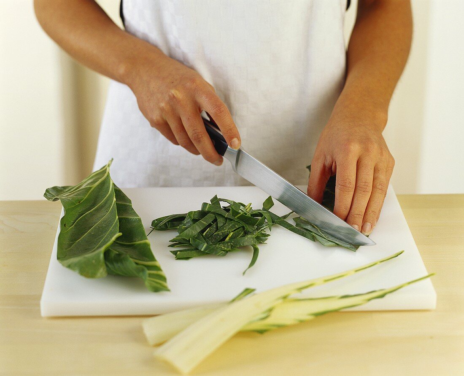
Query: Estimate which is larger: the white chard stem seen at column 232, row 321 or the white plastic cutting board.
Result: the white plastic cutting board
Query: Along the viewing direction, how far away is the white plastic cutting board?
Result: 91.0 cm
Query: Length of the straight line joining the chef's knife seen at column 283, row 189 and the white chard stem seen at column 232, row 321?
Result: 26.6 cm
